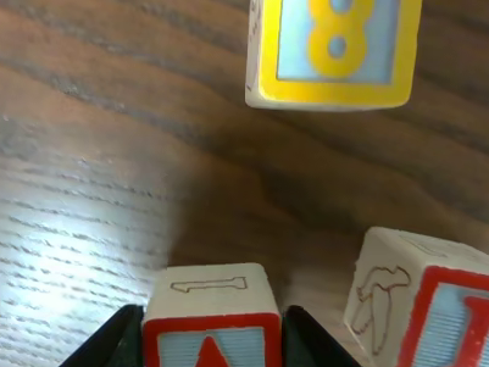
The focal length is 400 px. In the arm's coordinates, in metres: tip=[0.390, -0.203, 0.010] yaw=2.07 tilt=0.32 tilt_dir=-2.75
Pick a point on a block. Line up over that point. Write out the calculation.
Block: pixel (212, 343)
Going straight down, the gripper lands at: (205, 326)
Offset right in the image ≈ 0.001 m
Offset up in the image ≈ 0.004 m
Image right, in the arm's axes = (cos(yaw), sin(yaw)) = (cos(2.07), sin(2.07)) = (-0.479, 0.878)
Image up, in the arm's axes = (-sin(yaw), cos(yaw)) = (-0.878, -0.479)
Move = offset right · image right + offset up · image up = 0.001 · (-0.479, 0.878) + 0.004 · (-0.878, -0.479) = (-0.004, -0.001) m
Goal = tip + move = (0.390, -0.203) + (-0.004, -0.001) = (0.386, -0.204) m
Distance to move = √((-0.004)² + (-0.001)²) = 0.004 m
Lined up to begin with (within 0.02 m)? 0.004 < 0.02, so yes
